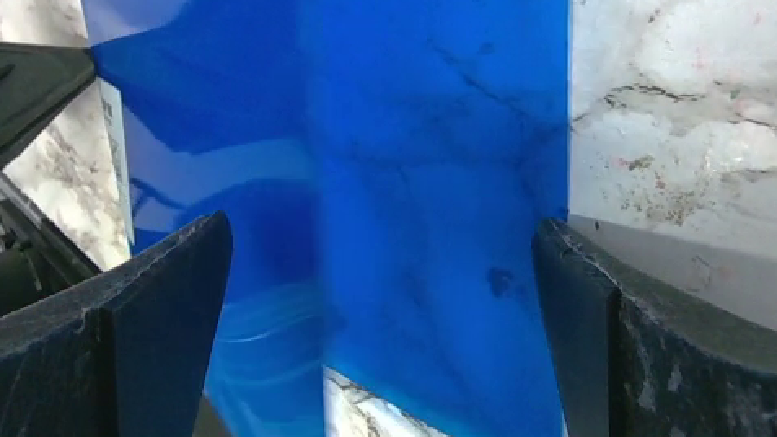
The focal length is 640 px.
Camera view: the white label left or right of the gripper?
Left
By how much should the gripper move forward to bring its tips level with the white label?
15.1 cm
